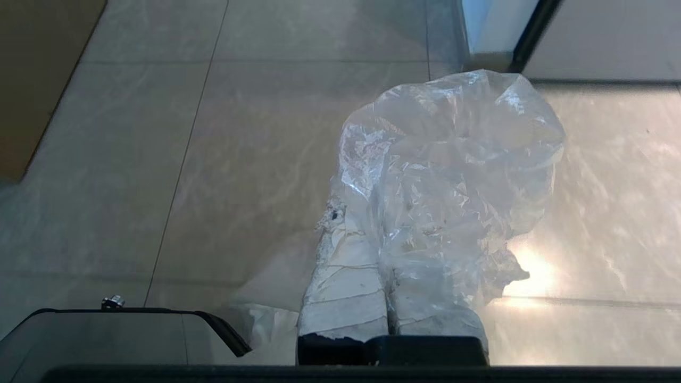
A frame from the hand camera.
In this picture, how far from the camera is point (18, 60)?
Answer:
83.7 centimetres.
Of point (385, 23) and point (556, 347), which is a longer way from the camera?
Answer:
Point (385, 23).
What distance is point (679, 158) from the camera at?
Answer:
77.6 centimetres.
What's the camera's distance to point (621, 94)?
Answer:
85.4 centimetres.
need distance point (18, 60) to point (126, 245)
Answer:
54.5 centimetres.
